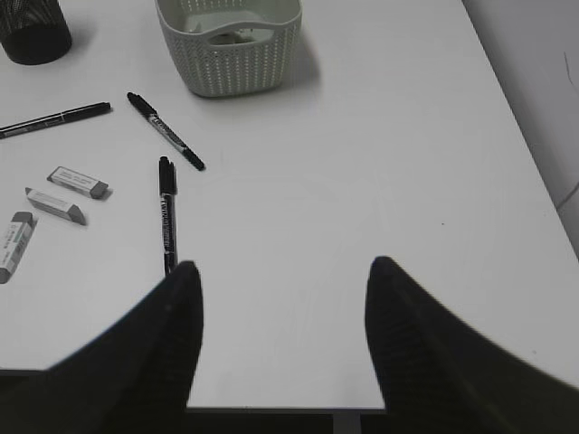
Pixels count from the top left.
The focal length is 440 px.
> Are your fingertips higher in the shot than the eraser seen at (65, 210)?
no
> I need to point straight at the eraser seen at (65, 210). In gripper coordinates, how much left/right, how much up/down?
left: 191 mm, down: 99 mm
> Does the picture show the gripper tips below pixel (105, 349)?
no
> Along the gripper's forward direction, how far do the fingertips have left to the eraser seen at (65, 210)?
about 262 mm
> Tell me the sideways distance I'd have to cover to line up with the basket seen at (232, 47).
left: 48 mm
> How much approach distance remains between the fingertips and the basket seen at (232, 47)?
about 376 mm
